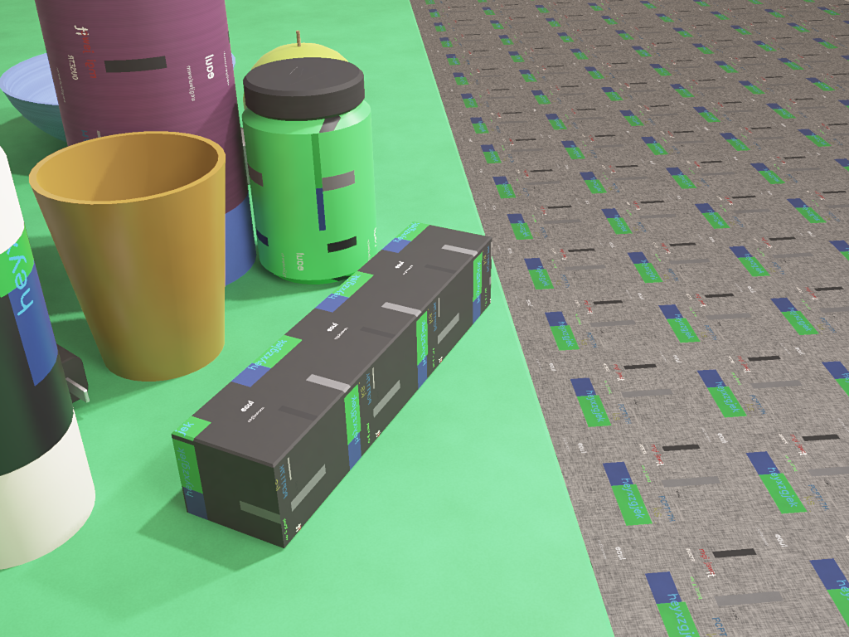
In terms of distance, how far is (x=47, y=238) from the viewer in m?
0.557

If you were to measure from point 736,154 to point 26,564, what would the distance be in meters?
2.825

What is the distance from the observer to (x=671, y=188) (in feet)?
8.726

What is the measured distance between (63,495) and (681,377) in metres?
1.664

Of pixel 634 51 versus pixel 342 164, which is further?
pixel 634 51

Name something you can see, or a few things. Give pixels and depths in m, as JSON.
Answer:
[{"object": "cup", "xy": [143, 246], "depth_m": 0.384}, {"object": "box", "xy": [332, 384], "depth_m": 0.356}]

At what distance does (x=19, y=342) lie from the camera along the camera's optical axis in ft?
0.989

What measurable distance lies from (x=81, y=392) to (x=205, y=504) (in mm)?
93

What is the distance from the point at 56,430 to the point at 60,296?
0.190 meters

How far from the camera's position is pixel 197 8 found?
43.4cm

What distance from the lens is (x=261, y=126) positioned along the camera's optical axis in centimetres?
45.9

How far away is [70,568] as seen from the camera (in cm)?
33.1

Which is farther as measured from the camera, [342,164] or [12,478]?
[342,164]

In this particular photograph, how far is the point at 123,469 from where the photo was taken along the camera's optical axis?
376mm

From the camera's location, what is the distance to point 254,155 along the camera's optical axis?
0.471m

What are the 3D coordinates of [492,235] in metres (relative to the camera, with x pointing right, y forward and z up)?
(0.175, 2.424, 0.214)

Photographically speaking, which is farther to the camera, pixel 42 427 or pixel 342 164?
pixel 342 164

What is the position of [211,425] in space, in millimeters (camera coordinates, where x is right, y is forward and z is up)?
(-76, 336, -38)
